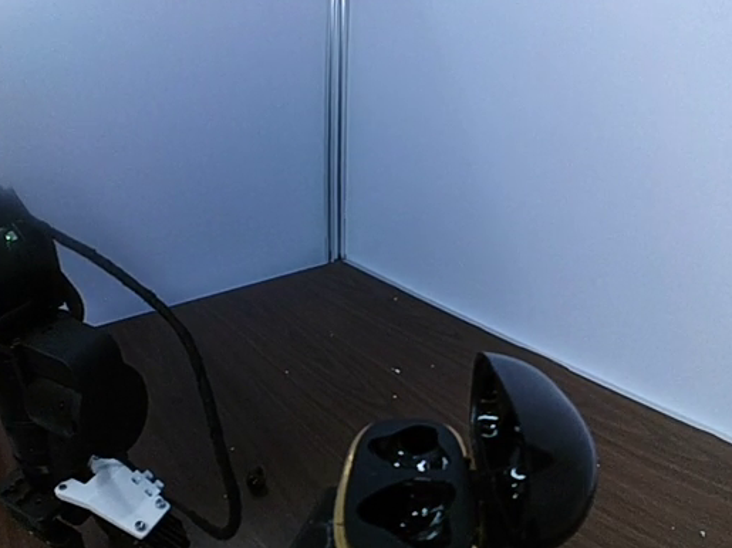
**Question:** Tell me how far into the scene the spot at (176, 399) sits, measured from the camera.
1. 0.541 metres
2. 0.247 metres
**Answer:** 1

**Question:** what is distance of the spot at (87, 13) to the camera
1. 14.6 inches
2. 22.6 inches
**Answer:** 2

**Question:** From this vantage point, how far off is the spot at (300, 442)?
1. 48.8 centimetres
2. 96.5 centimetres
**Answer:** 1

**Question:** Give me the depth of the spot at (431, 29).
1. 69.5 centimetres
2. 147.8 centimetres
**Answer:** 1

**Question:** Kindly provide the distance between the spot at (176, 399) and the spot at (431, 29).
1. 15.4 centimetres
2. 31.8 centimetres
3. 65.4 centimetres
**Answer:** 3

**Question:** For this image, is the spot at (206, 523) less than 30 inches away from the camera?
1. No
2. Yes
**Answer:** 2

